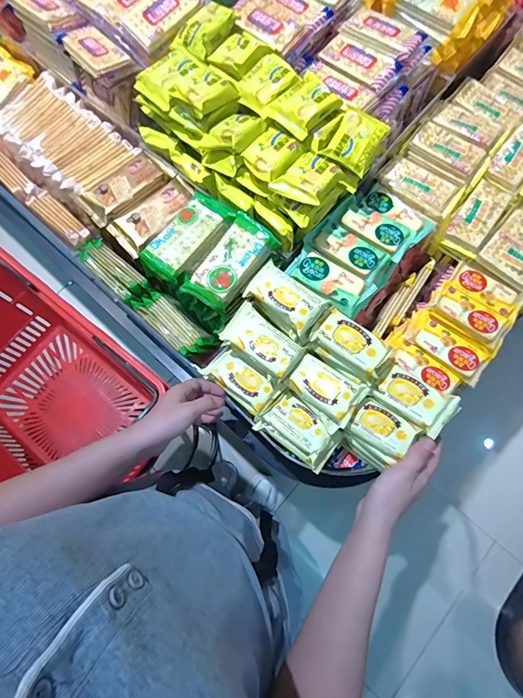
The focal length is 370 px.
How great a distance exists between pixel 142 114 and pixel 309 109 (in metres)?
0.270

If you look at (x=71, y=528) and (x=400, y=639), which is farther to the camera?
(x=400, y=639)

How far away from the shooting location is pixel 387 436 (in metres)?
0.458

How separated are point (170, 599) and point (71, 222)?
62.3 cm

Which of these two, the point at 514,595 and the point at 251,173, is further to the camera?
the point at 514,595

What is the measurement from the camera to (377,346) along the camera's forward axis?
463 mm

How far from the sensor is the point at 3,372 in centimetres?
81.9

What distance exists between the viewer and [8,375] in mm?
825

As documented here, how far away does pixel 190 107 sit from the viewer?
0.461 metres

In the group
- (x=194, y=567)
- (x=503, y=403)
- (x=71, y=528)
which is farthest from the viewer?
(x=503, y=403)

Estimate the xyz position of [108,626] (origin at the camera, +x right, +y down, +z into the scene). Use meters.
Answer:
(-0.084, 0.152, 0.205)

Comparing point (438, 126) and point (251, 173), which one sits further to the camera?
point (438, 126)

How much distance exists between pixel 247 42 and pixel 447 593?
160.0 centimetres

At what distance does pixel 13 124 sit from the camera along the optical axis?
610mm

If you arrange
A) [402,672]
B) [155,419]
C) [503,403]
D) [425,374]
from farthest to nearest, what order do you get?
[503,403] > [402,672] > [425,374] > [155,419]

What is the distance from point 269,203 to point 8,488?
44.2cm

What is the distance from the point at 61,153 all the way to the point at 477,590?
5.550 ft

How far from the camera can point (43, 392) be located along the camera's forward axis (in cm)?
82.4

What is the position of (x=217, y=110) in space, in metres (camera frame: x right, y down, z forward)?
(-0.057, -0.312, 0.489)

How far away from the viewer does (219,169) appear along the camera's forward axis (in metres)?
0.507

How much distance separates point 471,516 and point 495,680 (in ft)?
1.646

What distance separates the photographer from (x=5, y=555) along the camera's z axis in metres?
0.210

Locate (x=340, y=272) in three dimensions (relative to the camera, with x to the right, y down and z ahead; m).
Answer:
(0.105, -0.101, 0.496)
